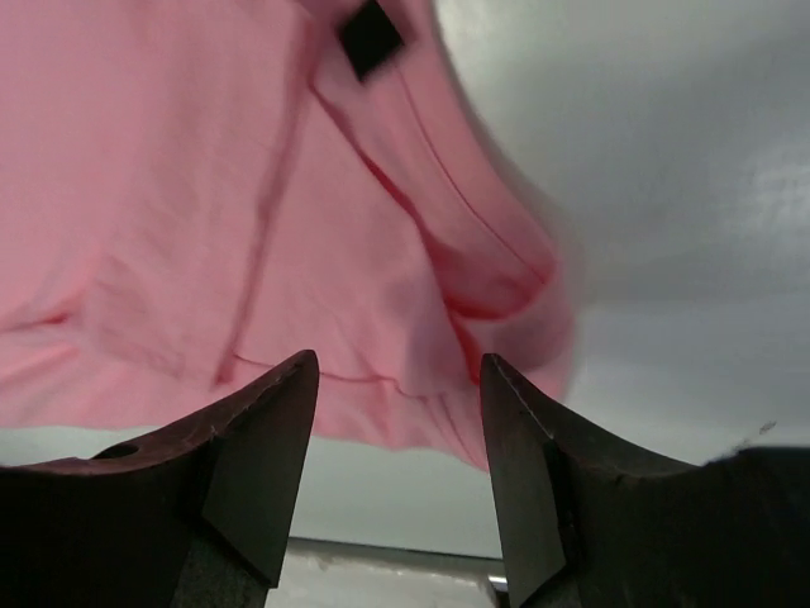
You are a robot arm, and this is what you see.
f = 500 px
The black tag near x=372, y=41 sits 3.5 inches from the gripper's fingertips.
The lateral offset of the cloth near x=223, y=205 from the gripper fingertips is 2.5 inches left.
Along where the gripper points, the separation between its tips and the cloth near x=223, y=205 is 2.3 inches.
